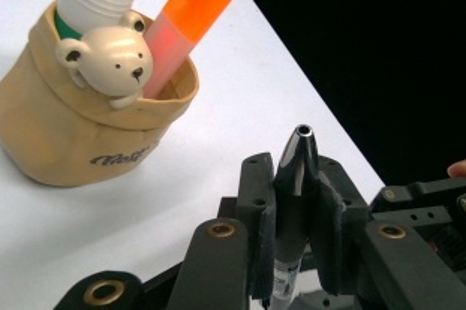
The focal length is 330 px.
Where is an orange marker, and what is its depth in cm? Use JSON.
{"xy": [180, 38], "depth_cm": 17.1}
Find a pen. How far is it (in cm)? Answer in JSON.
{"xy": [297, 160], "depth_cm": 9.0}
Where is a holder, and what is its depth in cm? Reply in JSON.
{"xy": [77, 141], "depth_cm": 15.2}
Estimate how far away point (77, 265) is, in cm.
16.7
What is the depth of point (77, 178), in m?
0.17
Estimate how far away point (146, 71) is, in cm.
12.9
